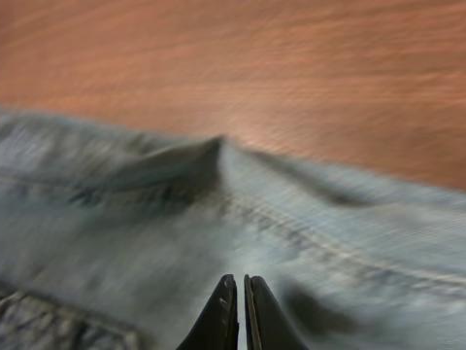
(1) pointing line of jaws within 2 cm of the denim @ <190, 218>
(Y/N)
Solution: N
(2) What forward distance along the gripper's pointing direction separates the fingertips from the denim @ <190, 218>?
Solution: Approximately 6.5 cm.
